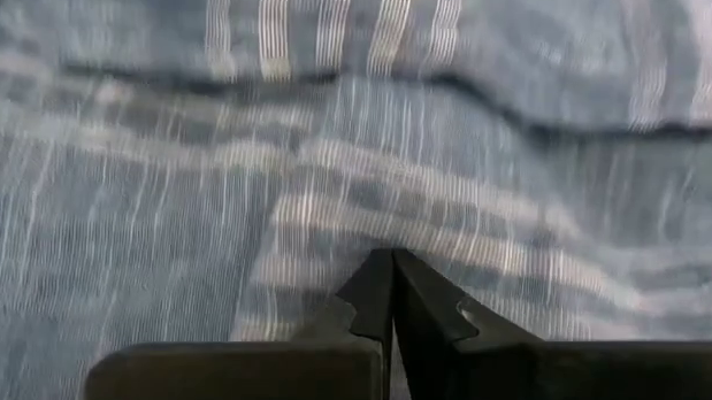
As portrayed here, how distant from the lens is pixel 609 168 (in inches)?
5.57

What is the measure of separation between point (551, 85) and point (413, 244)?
0.079 metres

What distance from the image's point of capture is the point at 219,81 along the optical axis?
0.416ft

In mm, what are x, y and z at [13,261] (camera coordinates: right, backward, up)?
(-101, -108, -18)

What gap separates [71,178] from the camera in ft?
0.383

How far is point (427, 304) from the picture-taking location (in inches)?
2.80

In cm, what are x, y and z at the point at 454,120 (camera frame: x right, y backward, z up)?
(3.4, -12.7, 2.7)

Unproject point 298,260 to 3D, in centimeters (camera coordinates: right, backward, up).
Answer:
(-1.7, -11.3, -1.8)

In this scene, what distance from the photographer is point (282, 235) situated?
113mm

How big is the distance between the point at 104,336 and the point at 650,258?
190 mm

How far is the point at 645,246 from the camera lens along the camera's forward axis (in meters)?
0.139

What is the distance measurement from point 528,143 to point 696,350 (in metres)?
0.111

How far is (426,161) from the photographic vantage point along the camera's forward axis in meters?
0.120

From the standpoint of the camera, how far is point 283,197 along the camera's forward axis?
0.383 feet

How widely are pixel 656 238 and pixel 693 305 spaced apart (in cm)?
2.6

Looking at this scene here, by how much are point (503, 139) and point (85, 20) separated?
0.146 m

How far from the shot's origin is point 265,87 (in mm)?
129

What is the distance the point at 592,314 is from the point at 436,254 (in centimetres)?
5.7
